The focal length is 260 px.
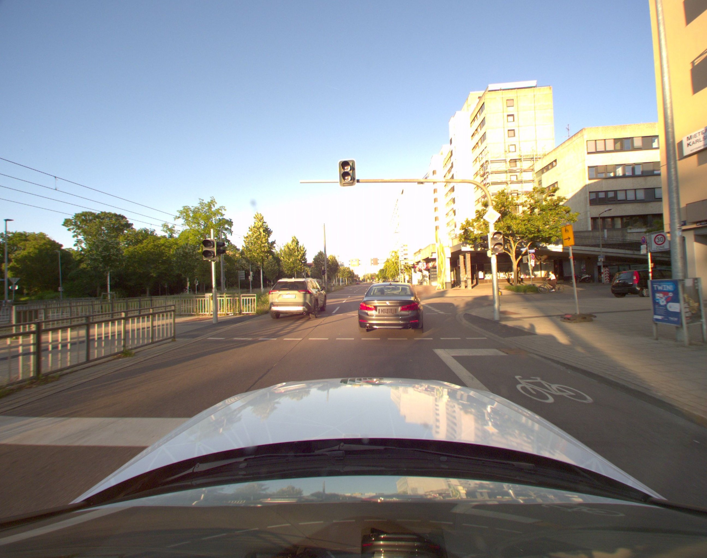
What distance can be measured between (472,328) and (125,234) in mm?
93375

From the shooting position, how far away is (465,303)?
16.1 meters

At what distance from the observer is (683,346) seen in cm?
491

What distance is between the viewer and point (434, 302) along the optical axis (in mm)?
17099

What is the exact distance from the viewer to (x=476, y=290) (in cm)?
2759

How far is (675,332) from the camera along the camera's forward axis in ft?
17.1

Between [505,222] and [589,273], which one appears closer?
[505,222]

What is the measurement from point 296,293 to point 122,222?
93.4 metres

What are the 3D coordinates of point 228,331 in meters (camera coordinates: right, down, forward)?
(-4.00, 1.66, 8.17)

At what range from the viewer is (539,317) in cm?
922

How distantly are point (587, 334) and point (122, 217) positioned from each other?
103 m

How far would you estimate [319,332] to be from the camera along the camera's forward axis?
7892mm

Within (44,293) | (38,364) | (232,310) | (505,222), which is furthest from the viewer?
(44,293)

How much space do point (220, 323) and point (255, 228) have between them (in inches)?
420

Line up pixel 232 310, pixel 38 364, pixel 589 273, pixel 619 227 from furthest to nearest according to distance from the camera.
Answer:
pixel 619 227, pixel 589 273, pixel 232 310, pixel 38 364

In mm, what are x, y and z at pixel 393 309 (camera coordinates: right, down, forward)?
(891, 816, 6755)

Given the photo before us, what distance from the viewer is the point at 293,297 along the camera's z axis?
32.5 ft

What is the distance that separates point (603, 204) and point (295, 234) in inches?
1621

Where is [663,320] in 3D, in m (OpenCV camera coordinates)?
(6.09, 0.86, 5.28)

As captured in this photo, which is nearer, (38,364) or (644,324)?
(38,364)

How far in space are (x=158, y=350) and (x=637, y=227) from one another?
1915 inches

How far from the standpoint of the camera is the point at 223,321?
10311 mm

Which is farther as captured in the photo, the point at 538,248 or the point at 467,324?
the point at 538,248
